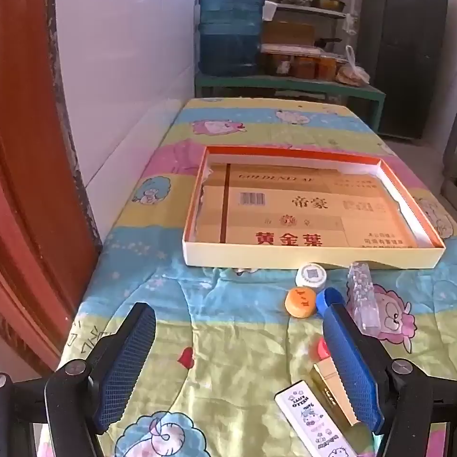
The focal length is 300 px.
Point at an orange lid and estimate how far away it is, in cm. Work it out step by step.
Pixel: (301, 300)
Opposite edges: (284, 302), (315, 302)
Size in pixels = 315 - 284 = 31 px
Actual size ≈ 2.8 cm
Depth = focal length * actual size / size in pixels = 300 * 2.8 / 31 = 27.1 cm
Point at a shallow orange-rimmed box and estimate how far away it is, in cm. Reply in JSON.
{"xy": [221, 252], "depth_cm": 28.6}
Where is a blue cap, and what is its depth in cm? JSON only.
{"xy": [330, 295], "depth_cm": 25.5}
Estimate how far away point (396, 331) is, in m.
0.242
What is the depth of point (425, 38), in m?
1.548
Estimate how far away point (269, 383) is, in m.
0.207
